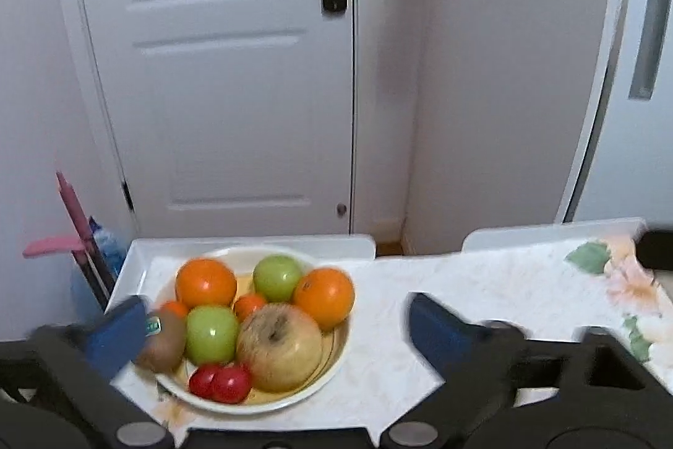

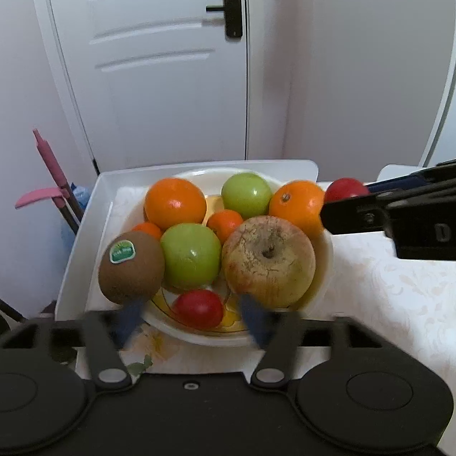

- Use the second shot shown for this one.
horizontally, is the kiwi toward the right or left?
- left
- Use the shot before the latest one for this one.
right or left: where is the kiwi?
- left
